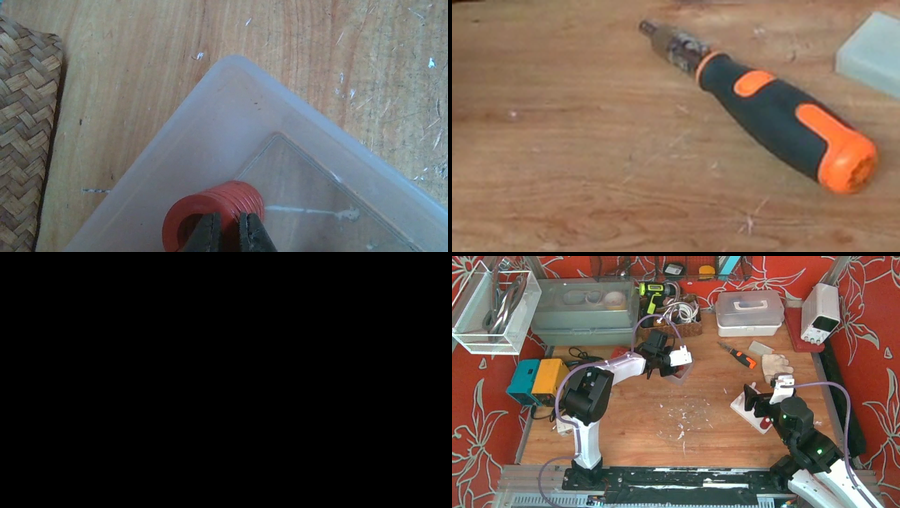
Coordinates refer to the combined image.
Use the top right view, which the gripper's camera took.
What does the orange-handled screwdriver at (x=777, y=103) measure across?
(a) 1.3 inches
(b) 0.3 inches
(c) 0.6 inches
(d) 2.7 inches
a
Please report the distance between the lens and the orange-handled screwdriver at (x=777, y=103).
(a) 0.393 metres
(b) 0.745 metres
a
